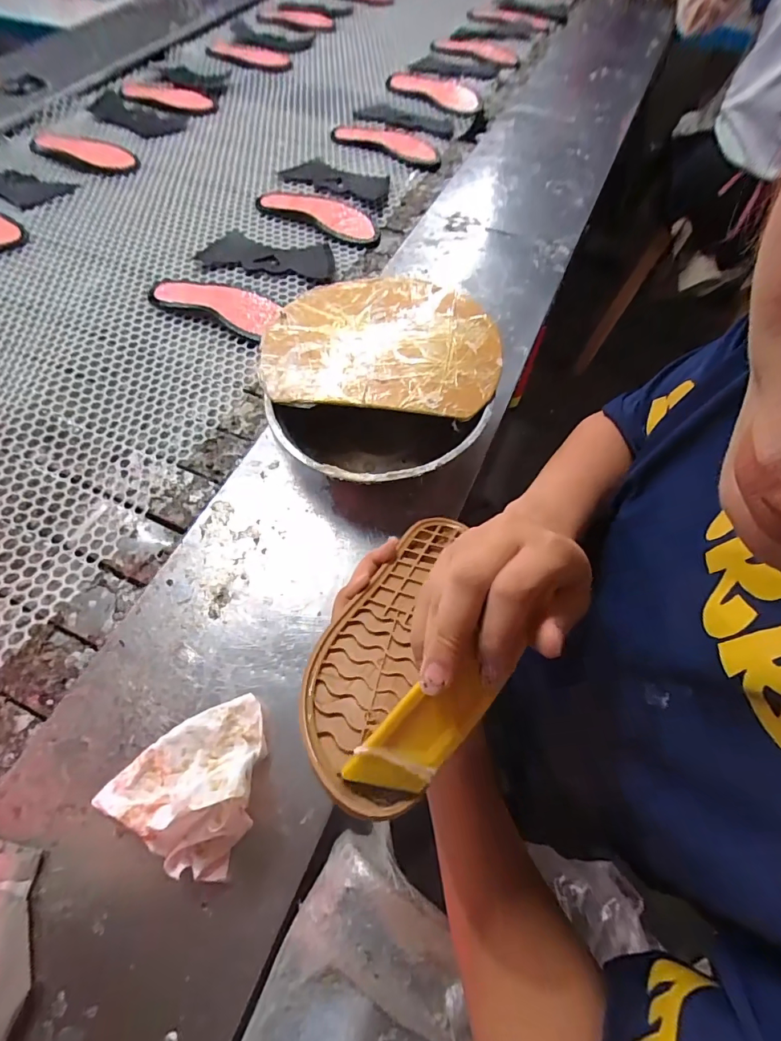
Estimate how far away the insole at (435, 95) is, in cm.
92.1
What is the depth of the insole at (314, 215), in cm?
72.3
